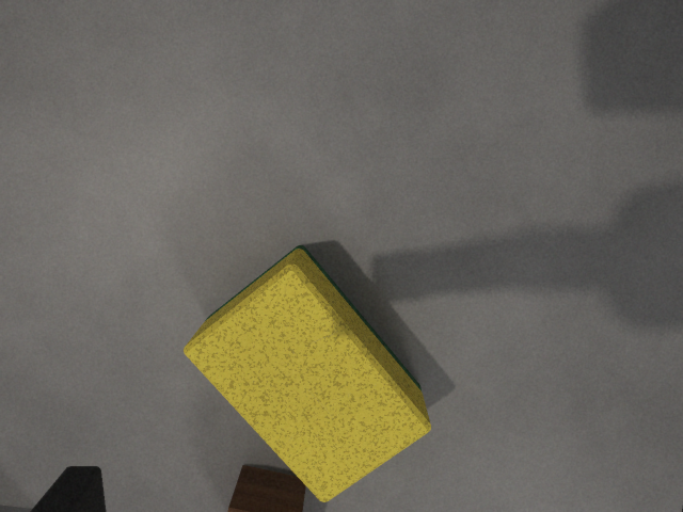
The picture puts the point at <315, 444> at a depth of 0.21 m.
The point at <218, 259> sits 0.23 m from the camera.
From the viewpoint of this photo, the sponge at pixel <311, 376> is 0.20 m away.
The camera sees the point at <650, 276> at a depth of 0.23 m.
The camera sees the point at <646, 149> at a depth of 0.22 m.
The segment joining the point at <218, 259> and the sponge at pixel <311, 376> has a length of 0.07 m.
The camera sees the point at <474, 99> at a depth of 0.21 m.
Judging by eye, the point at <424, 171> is 0.22 m from the camera.
